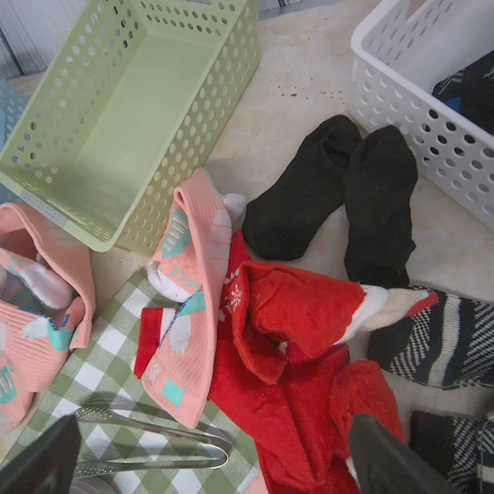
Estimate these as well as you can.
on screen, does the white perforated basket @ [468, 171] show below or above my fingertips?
Above

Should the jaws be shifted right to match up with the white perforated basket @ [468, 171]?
Yes

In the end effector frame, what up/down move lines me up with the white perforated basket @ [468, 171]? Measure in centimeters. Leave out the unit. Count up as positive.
+5.2

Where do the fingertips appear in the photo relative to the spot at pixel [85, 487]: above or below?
Above

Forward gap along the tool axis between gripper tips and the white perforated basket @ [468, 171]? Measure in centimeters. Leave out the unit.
15.5

